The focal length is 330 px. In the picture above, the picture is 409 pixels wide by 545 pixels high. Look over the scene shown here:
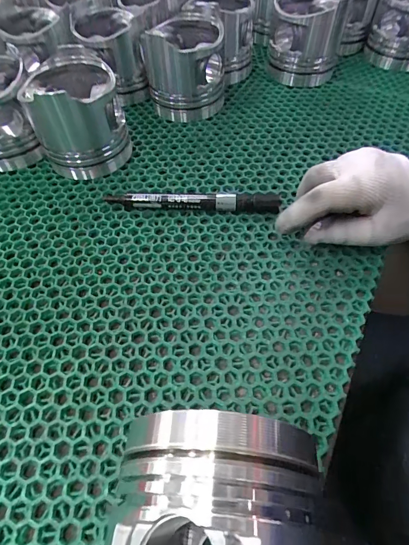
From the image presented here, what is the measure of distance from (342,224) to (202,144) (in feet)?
0.606

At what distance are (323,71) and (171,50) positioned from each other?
0.690ft

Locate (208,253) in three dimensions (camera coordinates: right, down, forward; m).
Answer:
(0.004, -0.016, 0.288)

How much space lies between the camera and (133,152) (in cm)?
36.6

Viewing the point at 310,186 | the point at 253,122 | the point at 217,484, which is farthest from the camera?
the point at 253,122

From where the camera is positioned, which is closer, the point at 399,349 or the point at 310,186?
the point at 310,186

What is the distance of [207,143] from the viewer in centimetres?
37.0

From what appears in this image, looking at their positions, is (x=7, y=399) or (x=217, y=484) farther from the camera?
(x=7, y=399)

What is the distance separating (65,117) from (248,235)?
197mm

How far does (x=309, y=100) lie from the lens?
1.373 feet

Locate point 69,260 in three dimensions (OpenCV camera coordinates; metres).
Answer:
(-0.117, -0.010, 0.287)

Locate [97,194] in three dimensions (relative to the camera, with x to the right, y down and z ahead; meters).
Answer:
(-0.107, -0.078, 0.330)

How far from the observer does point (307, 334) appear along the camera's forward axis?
0.245 m

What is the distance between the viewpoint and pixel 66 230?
0.306m

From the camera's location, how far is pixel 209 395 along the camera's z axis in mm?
226

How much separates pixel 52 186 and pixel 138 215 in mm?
103

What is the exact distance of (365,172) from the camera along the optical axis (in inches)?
9.60

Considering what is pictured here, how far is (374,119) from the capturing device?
15.27 inches

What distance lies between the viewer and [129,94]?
0.416 m

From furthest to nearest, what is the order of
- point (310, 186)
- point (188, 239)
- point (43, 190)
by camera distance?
point (43, 190) → point (188, 239) → point (310, 186)

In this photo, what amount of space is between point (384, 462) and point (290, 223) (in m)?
0.238

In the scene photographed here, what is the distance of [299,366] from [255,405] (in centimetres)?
4.1

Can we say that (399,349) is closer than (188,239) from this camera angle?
No
